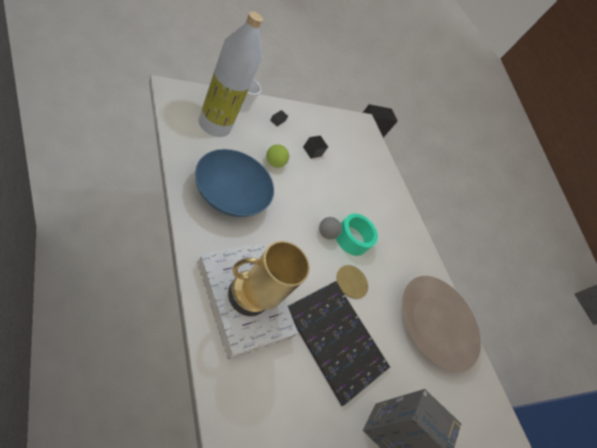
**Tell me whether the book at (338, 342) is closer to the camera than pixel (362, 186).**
yes

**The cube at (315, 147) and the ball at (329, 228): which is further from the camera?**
The cube lies farther out.

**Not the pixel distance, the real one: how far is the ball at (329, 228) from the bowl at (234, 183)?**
Around 255 mm, point to point.

